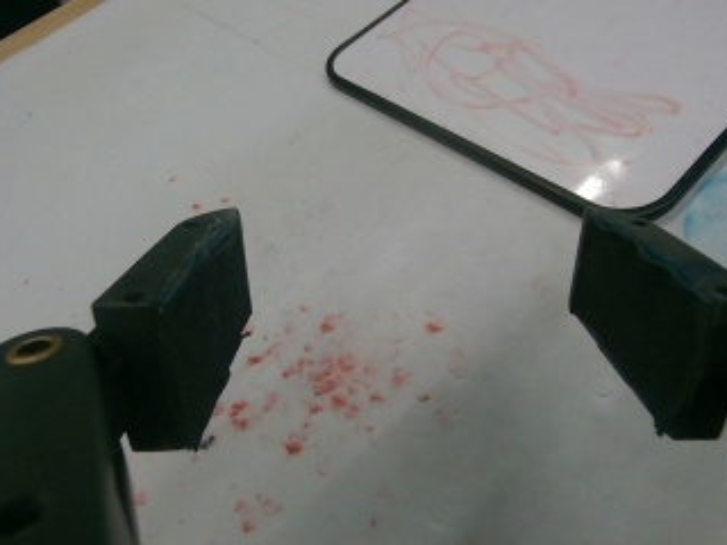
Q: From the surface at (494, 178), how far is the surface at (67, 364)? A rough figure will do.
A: Roughly 5 in.
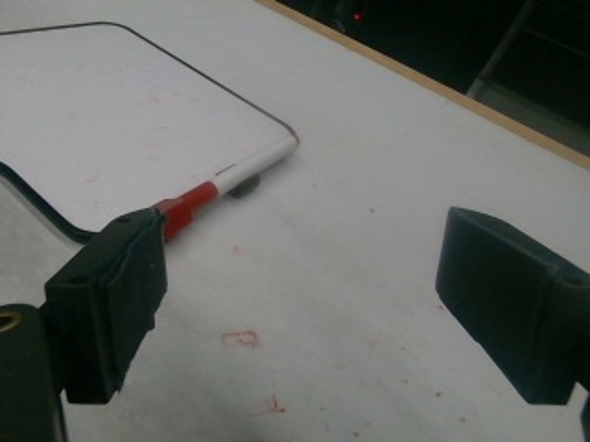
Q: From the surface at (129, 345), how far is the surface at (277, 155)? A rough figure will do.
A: Roughly 7 in.
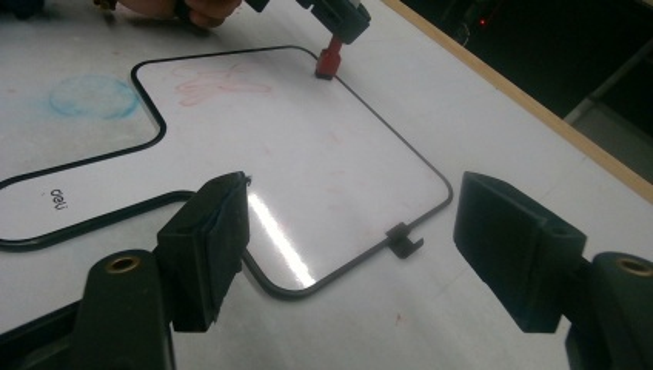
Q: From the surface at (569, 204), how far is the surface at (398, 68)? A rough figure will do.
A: Roughly 8 in.
